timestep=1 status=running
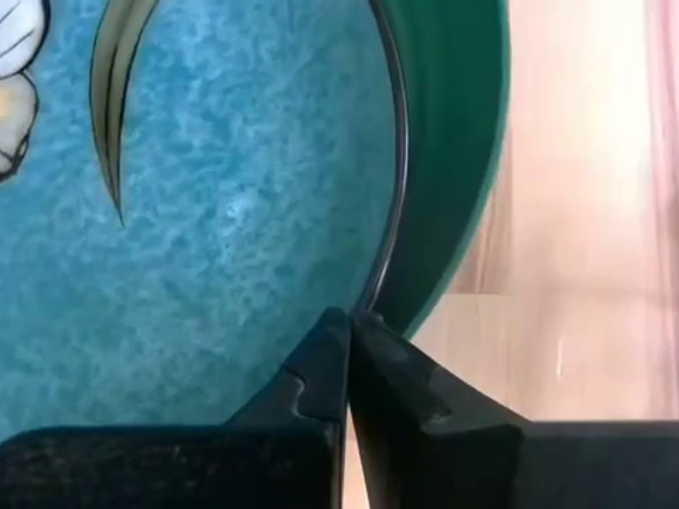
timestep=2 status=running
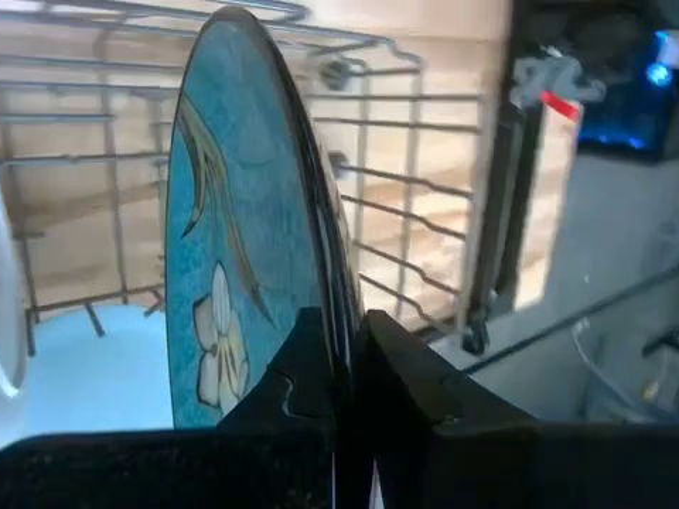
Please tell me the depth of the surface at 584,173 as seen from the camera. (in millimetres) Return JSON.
{"result_mm": 2462}
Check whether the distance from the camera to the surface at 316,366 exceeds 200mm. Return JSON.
{"result": false}
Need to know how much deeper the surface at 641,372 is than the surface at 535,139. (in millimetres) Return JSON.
{"result_mm": 3367}
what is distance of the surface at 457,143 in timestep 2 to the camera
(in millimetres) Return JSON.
{"result_mm": 550}
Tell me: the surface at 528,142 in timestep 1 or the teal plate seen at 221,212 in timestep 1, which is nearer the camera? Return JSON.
{"result": "teal plate seen at 221,212 in timestep 1"}
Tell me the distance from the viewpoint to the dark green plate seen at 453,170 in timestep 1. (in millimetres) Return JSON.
{"result_mm": 131}
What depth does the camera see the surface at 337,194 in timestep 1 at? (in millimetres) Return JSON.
{"result_mm": 135}
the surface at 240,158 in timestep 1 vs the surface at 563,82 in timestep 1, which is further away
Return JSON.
{"result": "surface at 563,82 in timestep 1"}
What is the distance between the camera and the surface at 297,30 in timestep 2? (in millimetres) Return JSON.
{"result_mm": 384}
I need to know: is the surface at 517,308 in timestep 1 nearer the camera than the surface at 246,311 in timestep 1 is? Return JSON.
{"result": false}
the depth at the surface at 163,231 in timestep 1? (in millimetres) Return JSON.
{"result_mm": 129}
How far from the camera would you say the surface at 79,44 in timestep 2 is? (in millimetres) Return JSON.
{"result_mm": 295}
